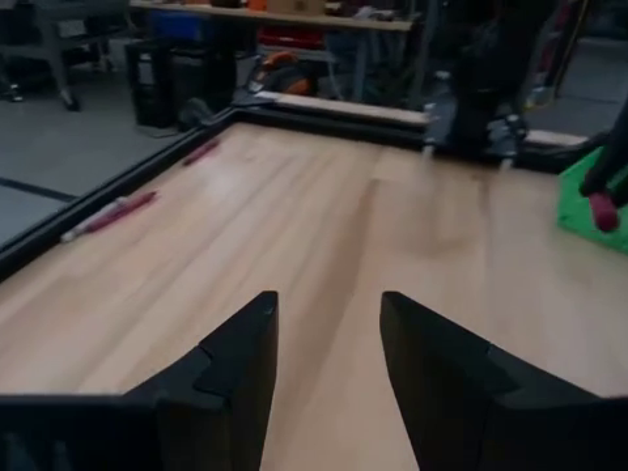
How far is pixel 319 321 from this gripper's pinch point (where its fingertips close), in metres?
0.224

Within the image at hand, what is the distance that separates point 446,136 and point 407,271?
0.304 m

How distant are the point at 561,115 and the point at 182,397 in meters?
3.996

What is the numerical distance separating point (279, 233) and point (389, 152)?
274 mm

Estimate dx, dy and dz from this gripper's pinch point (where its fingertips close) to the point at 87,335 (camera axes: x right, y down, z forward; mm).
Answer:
(-171, 53, 190)

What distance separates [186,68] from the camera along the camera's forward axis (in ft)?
9.018

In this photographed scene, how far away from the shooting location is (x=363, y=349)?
1.008 feet

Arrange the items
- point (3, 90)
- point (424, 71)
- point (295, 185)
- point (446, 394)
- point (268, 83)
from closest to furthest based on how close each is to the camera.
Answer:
point (446, 394), point (295, 185), point (268, 83), point (424, 71), point (3, 90)

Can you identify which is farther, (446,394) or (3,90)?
(3,90)

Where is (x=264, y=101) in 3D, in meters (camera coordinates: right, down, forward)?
(-0.086, -0.233, 0.736)

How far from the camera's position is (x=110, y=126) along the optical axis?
2.971 m

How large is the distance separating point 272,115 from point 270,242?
339mm

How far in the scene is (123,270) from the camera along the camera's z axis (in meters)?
0.363

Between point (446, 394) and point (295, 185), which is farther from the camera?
point (295, 185)

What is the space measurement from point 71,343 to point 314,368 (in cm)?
17.4

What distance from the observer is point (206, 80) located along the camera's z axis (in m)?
2.783

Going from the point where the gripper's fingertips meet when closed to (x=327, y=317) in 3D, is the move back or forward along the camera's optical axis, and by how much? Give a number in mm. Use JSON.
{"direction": "forward", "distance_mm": 222}

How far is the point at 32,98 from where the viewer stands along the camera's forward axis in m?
3.386

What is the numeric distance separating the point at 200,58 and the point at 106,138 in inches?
32.52

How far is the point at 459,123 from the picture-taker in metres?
0.599

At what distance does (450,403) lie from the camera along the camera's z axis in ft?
0.233

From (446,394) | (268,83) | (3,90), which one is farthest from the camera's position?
(3,90)

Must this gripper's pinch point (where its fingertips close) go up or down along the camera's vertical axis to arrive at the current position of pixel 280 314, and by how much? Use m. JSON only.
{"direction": "down", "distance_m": 0.042}

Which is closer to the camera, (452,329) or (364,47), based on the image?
(452,329)

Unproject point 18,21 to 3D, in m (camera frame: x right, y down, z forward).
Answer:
(-2.251, -1.632, 3.128)

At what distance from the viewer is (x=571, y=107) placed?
11.730 feet

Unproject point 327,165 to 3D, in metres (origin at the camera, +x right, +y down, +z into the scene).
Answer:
(0.018, -0.094, 0.574)
